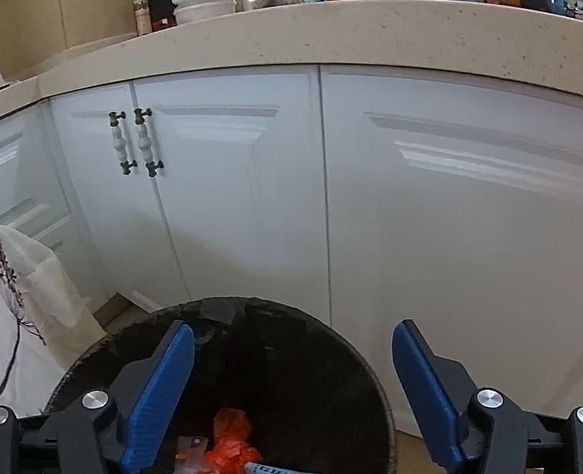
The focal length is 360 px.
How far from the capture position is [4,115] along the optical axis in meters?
0.61

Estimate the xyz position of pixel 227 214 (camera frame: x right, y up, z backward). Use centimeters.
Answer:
(-9.8, 3.4, -54.5)

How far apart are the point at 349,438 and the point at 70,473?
23.8 centimetres

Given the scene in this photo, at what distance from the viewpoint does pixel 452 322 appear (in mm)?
415

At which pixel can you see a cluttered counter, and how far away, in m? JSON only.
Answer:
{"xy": [411, 26], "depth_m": 0.252}

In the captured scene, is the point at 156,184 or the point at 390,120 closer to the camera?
the point at 390,120

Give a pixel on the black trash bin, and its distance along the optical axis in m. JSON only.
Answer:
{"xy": [370, 386], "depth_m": 0.239}

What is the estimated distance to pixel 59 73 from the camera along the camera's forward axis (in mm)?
589

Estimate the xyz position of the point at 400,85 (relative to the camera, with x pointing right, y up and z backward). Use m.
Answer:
(0.101, 0.140, -0.305)

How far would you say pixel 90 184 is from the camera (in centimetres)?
76.6

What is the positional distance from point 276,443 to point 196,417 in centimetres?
9.4

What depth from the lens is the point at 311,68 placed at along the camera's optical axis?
0.35 meters

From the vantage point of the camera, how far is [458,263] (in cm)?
37.3

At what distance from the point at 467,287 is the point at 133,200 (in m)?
0.61

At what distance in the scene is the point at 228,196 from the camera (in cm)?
52.2

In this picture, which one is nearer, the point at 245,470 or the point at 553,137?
the point at 553,137

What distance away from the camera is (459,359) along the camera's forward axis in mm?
437

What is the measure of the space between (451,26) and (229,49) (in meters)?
0.24

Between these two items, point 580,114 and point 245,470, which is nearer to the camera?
point 580,114
